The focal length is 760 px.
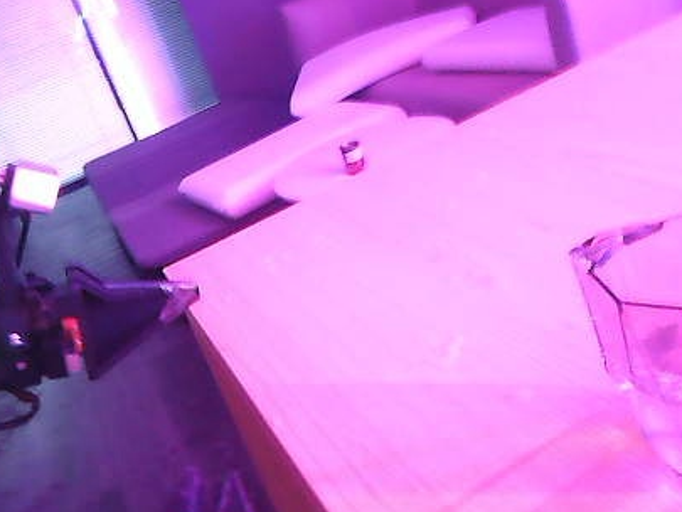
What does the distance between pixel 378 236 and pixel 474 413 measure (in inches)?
11.62

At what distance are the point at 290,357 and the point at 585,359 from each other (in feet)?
0.714

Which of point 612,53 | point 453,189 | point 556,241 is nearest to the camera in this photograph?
point 556,241

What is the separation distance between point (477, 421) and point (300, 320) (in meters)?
0.216

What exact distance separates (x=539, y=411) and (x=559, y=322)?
0.289ft

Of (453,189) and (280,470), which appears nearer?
(280,470)

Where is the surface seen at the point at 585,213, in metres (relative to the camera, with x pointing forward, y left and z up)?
(0.648, -0.200, 0.036)

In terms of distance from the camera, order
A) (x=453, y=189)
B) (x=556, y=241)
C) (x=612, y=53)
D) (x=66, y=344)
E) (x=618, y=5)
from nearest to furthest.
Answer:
(x=66, y=344) < (x=556, y=241) < (x=453, y=189) < (x=612, y=53) < (x=618, y=5)

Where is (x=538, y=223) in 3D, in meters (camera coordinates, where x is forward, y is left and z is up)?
(0.660, -0.165, 0.028)

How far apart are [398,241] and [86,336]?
0.326 metres

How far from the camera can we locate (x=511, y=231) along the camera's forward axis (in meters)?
0.662

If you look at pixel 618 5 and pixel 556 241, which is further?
pixel 618 5

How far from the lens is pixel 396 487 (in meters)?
0.438

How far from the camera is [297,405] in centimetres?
53.7

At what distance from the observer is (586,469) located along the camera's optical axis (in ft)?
1.340

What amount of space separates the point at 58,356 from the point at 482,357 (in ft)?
0.892

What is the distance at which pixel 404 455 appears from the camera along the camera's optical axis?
0.458 m

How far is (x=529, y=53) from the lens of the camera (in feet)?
6.595

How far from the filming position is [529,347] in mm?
511

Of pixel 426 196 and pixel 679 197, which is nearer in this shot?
pixel 679 197

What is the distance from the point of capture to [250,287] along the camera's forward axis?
735 millimetres

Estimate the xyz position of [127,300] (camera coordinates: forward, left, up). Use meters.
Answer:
(0.494, 0.139, -0.029)

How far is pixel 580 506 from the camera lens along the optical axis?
0.390m
